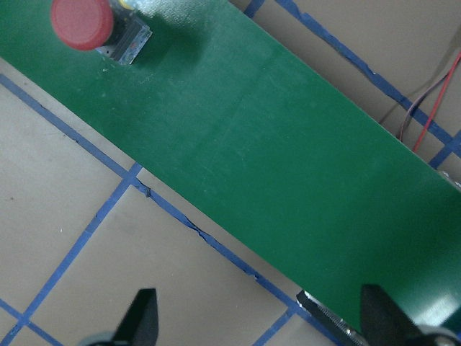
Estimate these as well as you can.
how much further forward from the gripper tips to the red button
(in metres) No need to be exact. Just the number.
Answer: 0.06
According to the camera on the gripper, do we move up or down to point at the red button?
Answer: up
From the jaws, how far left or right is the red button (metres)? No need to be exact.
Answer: 0.10 to the left
